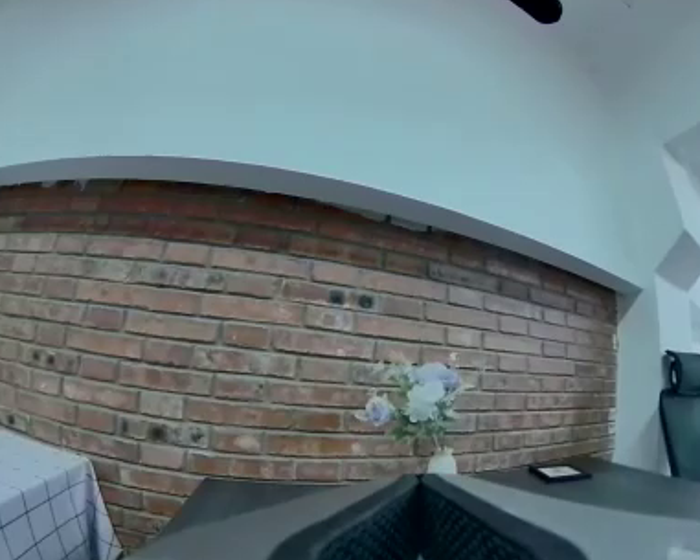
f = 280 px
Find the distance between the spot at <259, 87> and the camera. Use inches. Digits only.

24.2

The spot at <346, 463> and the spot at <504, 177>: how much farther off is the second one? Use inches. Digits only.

4.8

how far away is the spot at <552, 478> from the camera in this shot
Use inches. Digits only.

18.0

